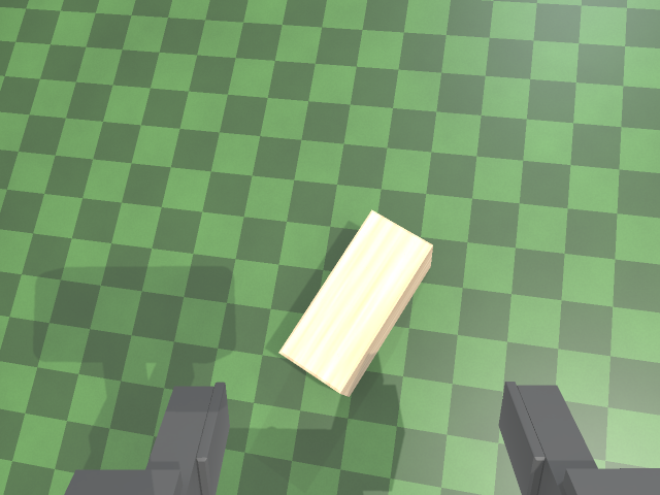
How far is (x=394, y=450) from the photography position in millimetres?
269

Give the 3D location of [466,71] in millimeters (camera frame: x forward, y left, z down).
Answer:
(311, -68, -87)

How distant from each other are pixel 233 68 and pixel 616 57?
0.623ft

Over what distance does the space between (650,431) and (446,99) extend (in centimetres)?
17.3

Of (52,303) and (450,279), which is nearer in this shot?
(450,279)

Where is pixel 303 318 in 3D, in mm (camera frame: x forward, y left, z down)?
(250, 10, 28)

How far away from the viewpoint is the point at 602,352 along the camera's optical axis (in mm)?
269

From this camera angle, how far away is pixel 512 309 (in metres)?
0.278

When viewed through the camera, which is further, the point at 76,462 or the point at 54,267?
the point at 54,267

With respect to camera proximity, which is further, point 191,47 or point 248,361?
point 191,47

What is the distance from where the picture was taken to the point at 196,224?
0.308m

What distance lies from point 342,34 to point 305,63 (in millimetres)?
25

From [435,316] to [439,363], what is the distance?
21 mm

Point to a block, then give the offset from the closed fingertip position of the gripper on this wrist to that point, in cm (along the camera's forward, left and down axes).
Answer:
[359,303], offset (10.4, -0.4, -1.3)

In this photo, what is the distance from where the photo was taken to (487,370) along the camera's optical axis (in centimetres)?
27.3

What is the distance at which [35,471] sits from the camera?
286mm

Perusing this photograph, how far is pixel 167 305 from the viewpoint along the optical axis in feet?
0.981

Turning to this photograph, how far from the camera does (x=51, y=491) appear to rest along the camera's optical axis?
283 mm
